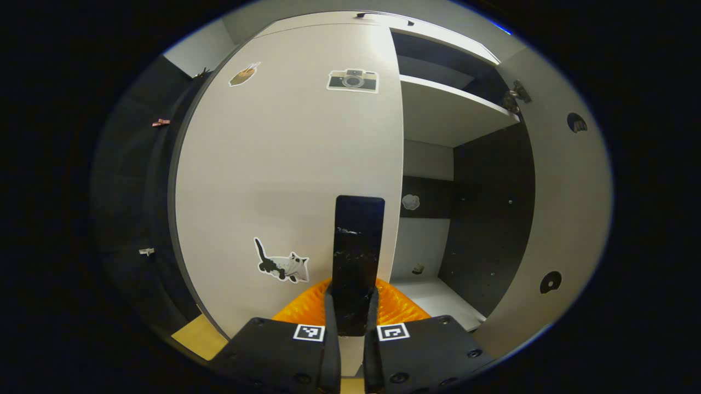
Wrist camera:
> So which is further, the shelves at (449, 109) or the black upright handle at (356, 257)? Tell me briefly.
The shelves is deeper.
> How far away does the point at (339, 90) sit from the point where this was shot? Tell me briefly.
The point at (339, 90) sits about 5.6in away.
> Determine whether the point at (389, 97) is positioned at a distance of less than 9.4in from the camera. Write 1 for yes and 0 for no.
1
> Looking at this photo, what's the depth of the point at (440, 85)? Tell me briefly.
The camera is 7.2in from the point at (440, 85).
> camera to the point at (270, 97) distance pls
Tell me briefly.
5.6in, roughly.
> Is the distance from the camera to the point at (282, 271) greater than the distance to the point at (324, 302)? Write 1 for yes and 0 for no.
1
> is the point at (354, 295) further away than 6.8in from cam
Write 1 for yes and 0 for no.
0
